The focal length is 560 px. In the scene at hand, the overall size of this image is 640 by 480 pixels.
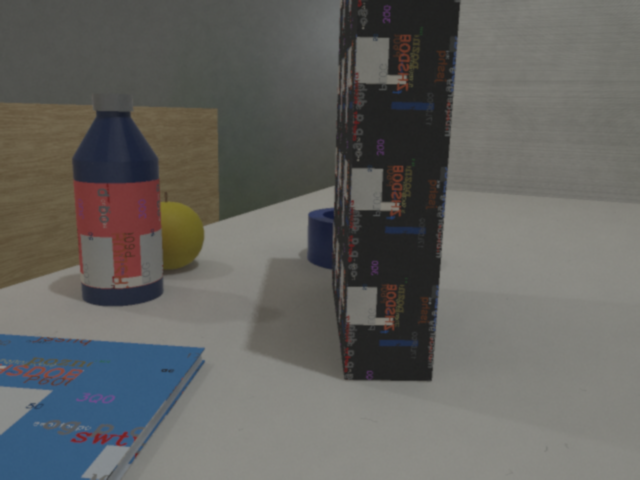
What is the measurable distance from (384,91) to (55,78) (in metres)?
3.480

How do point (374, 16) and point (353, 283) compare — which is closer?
point (374, 16)

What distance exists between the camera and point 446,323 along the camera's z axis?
0.424 metres

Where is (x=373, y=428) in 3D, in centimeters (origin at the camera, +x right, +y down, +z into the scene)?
(2.7, 9.5, 28.0)

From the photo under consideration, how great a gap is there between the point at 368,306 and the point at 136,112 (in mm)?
935

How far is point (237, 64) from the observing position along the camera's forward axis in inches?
120.35

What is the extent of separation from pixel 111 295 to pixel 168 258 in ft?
0.288

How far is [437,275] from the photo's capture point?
12.44 inches

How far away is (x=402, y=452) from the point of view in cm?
26.1

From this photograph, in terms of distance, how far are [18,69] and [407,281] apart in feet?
11.970

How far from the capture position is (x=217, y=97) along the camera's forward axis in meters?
3.117

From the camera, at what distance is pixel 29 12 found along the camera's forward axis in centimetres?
320.8

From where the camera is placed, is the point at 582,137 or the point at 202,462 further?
the point at 582,137

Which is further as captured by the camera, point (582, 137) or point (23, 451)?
point (582, 137)

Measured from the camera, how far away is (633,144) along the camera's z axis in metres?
1.039

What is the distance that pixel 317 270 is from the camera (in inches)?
21.97

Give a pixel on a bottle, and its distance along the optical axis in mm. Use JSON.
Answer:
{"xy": [117, 208], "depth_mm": 426}

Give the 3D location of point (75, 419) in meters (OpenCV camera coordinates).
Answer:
(-0.116, 0.085, 0.265)
